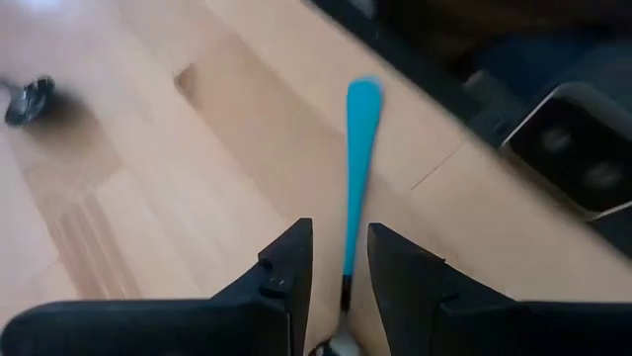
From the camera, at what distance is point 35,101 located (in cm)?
17.5

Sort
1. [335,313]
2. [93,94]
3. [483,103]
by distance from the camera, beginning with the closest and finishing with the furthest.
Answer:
[335,313] → [483,103] → [93,94]

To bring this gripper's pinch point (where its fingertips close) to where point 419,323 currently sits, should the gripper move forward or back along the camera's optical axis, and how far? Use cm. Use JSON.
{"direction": "back", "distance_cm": 3.9}

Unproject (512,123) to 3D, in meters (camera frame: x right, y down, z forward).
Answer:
(0.090, -0.027, 0.148)

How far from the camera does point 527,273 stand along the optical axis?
4.96 inches

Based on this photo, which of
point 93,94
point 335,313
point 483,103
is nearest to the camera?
point 335,313

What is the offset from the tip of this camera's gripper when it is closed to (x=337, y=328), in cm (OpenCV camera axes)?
(-0.3, 4.0, 1.9)

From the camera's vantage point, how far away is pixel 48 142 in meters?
0.18

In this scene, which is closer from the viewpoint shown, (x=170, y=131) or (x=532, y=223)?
(x=532, y=223)

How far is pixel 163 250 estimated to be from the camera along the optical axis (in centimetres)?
15.0

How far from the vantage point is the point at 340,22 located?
0.608ft

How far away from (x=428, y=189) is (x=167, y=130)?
0.14 meters

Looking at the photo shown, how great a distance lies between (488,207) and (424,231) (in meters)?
0.03

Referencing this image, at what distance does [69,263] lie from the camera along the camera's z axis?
15.3 cm

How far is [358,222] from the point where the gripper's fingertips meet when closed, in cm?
3.4

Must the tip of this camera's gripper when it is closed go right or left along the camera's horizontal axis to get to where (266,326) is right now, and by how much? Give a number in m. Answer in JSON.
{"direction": "left", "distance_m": 0.017}

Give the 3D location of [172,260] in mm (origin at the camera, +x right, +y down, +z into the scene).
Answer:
(-68, 37, 147)

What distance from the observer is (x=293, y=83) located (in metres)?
0.17

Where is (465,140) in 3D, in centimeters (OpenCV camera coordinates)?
(6.9, -1.9, 15.0)

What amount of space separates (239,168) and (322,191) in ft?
0.14

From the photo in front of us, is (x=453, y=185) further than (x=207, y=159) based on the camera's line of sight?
No

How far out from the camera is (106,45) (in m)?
0.20

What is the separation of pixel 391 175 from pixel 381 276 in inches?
2.47

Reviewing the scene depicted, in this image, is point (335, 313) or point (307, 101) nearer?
point (335, 313)

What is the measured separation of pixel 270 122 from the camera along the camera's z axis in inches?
6.59

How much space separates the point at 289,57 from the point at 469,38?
9.8 cm

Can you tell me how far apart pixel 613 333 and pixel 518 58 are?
16.2 centimetres
